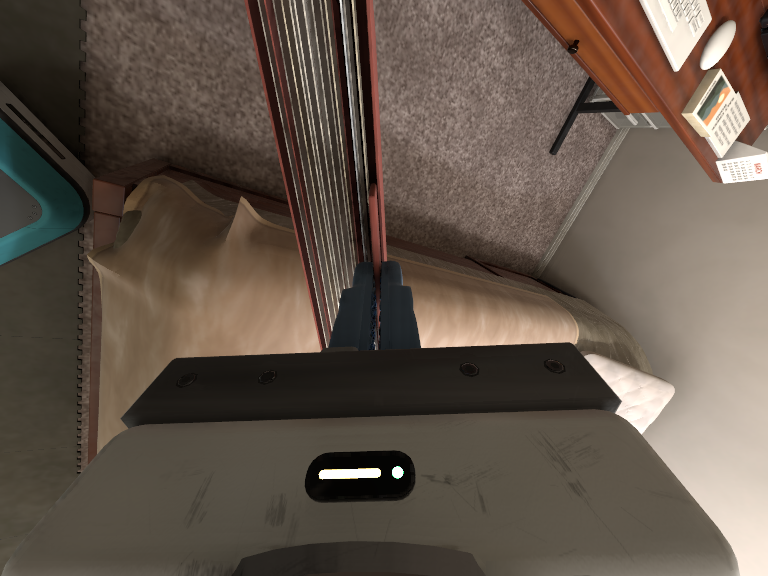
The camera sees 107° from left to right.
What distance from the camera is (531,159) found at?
62.47 inches

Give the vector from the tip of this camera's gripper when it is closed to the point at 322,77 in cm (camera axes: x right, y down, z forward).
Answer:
(-2.4, -8.5, -4.1)

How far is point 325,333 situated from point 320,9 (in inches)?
6.71

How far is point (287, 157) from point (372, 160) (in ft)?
0.149

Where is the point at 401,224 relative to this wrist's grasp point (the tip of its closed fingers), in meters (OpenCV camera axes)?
(0.093, -0.320, 1.291)

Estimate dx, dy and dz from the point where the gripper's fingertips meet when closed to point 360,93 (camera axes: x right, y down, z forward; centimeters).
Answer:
(-0.7, -7.9, -3.9)

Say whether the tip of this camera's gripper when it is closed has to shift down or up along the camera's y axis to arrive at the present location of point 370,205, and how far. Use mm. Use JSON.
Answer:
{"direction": "up", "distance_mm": 30}

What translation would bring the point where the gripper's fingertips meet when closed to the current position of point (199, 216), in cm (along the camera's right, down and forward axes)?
(-40.2, -15.0, 45.7)

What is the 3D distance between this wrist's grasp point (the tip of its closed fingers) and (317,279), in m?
0.044

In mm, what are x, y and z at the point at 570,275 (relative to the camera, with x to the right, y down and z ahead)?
(1217, -82, 1845)

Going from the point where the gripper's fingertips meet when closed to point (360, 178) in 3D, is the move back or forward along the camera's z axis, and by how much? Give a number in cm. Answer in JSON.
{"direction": "back", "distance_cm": 2.1}

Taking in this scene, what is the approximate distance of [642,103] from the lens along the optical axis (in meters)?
0.801

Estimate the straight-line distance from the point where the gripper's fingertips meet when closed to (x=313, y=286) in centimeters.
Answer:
5.2

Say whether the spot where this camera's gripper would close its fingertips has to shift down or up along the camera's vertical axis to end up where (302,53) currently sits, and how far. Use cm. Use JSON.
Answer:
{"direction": "up", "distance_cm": 9.0}

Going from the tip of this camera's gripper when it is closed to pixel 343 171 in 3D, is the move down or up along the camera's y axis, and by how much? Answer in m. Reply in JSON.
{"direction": "up", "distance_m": 0.055}

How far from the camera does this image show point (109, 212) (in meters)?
0.619

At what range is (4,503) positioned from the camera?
130.6 cm

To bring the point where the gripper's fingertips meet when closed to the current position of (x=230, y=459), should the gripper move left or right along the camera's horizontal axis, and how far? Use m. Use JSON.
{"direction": "left", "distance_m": 0.026}

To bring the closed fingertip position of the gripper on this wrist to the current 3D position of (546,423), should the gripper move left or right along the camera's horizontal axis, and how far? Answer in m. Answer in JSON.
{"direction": "right", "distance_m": 0.035}

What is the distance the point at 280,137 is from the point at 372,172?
0.050 m
